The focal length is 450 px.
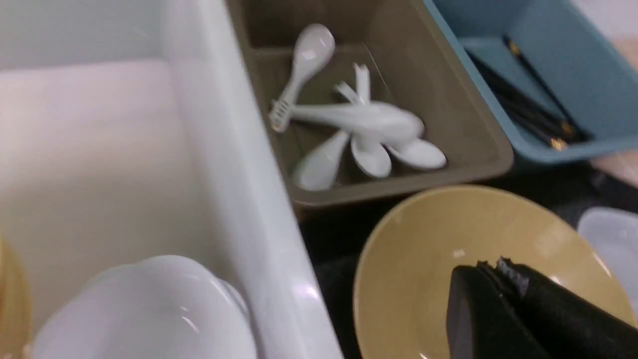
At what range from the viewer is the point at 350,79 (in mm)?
533

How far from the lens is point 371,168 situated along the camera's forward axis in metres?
0.442

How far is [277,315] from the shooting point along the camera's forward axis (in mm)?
247

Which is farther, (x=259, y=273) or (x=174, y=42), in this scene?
(x=174, y=42)

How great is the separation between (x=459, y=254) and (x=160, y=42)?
14.77 inches

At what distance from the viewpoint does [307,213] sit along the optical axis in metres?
0.362

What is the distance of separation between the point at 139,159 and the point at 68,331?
0.188m

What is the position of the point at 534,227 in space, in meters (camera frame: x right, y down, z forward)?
(0.185, 0.037, 0.394)

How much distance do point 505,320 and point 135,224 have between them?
36.6cm

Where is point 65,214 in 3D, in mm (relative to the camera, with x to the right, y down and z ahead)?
(-220, 25, 389)

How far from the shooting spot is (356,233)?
427mm

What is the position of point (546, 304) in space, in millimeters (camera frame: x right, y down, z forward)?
(48, 25, 95)

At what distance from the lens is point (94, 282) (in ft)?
0.983

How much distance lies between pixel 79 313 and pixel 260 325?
11.6 cm

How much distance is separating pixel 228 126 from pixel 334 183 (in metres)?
0.165

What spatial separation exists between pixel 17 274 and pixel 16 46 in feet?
0.905

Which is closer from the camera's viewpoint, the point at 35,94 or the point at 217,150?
the point at 217,150

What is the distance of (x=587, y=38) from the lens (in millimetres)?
525

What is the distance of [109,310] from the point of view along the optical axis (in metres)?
0.299

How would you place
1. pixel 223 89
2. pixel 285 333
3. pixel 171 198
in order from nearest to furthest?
pixel 285 333 < pixel 223 89 < pixel 171 198

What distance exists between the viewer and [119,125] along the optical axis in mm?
446

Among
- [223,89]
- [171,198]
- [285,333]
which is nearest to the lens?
[285,333]

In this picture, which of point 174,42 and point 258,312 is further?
point 174,42
